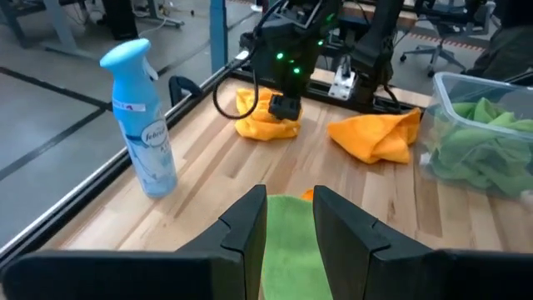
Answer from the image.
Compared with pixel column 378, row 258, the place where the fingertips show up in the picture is higher.
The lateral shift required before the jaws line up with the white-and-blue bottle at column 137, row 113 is 6.8 in to the left.
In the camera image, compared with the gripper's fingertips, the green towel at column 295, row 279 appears lower.
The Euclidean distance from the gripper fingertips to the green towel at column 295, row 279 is 9.7 in.
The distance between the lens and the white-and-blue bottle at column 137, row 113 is 13.1 in.
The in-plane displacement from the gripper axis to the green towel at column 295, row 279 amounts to 0.8 in to the right and 7.6 in down.
